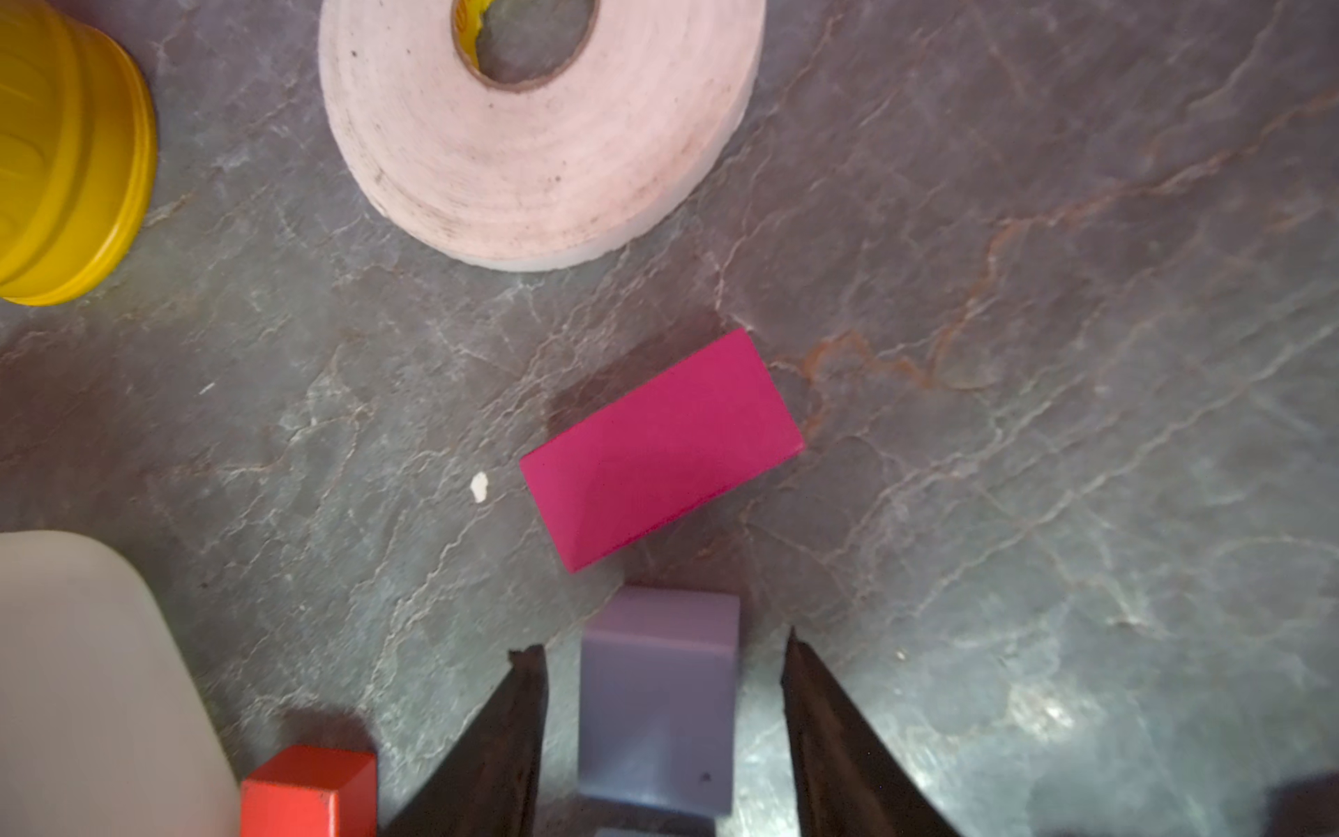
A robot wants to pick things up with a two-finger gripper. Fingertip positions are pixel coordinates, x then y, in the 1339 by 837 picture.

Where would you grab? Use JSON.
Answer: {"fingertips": [[501, 506], [830, 354]]}

